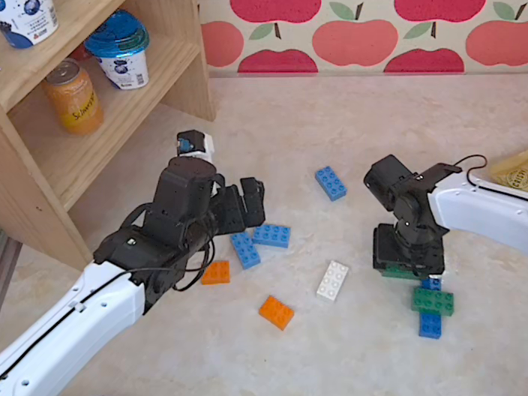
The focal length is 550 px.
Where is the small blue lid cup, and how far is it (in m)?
(119, 43), 0.849 m
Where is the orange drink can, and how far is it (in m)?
(75, 100), 0.799 m
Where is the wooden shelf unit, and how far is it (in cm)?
(49, 133), 85.8 cm
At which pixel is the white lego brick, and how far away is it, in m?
(331, 286), 0.904 m
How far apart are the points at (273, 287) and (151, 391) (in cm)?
24.1
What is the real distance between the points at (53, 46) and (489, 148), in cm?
83.6
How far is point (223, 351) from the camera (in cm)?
85.9
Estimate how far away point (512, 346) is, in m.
0.86
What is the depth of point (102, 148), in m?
0.84
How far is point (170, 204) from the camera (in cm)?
61.6
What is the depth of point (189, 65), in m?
0.98
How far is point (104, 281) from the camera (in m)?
0.54
